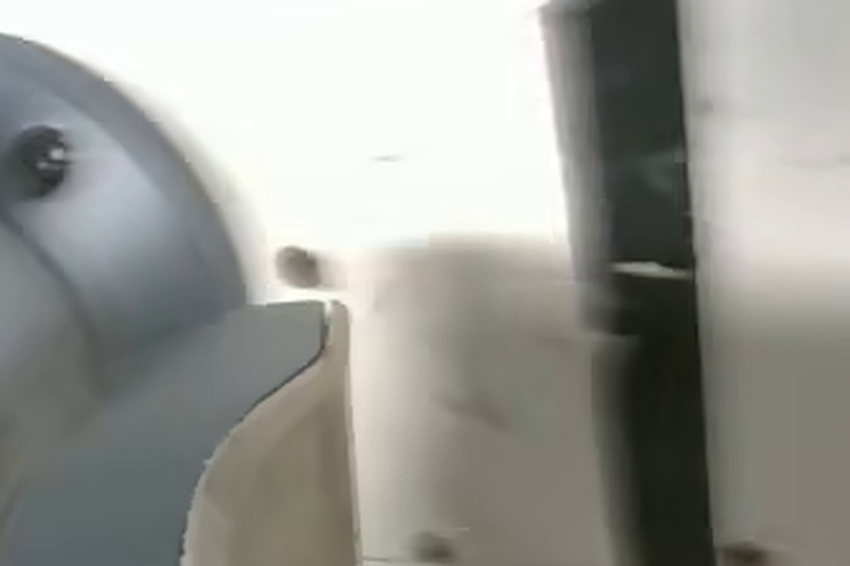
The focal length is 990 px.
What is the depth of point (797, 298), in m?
0.162
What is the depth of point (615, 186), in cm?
16.2
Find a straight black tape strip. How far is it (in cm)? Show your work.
Position in the image: (627, 130)
Endpoints: (567, 190), (688, 180)
Apparent size = sqrt((688 - 567)^2 + (190 - 180)^2) = 121 px
True size ≈ 1.9 cm
Distance = focal length * true size / apparent size = 990 * 1.9 / 121 = 15.5 cm
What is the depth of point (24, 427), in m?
0.170
